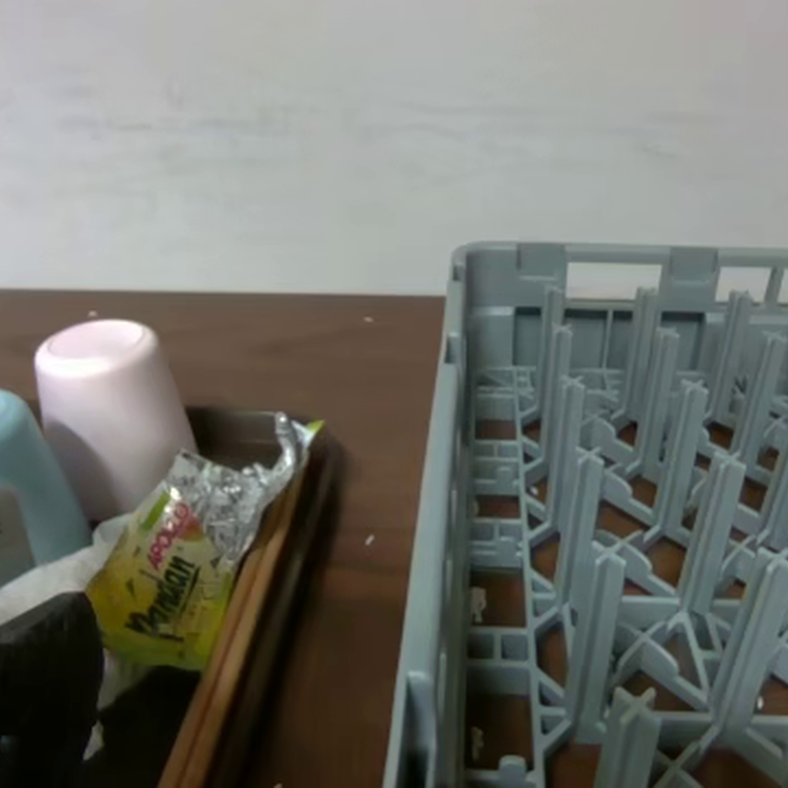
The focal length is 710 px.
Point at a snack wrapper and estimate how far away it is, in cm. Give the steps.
Location: (163, 583)
Edges: (143, 502), (243, 551)
Size in the image = sqrt((243 - 143)^2 + (551 - 502)^2) = 111 px
Real size ≈ 4.9 cm
Distance = focal length * real size / size in the image = 710 * 4.9 / 111 = 31.3 cm
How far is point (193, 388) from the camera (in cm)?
47.9
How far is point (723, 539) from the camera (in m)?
0.282
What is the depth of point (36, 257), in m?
0.603
